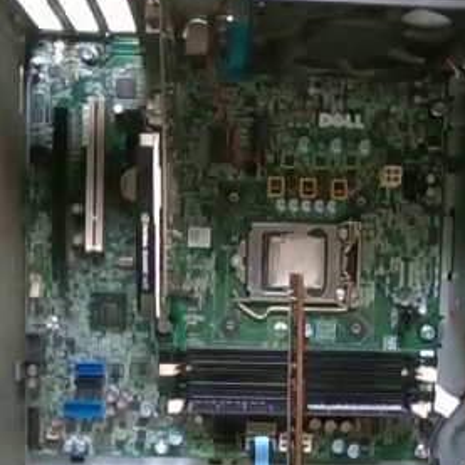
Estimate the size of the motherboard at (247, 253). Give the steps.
Physical size ≈ 24.5 cm
Endpoints: (27, 248), (440, 258)
Apparent size = sqrt((440 - 27)^2 + (258 - 248)^2) = 413 px
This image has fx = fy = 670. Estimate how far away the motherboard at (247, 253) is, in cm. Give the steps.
Distance = focal length * physical size / apparent size = 670 * 24.5 / 413 = 39.7 cm
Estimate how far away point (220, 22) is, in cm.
34.3
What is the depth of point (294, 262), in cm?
38.9
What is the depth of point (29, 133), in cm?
38.4
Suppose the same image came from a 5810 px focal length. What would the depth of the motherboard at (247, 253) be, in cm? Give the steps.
Distance = focal length * physical size / apparent size = 5810 * 24.5 / 413 = 344.7 cm
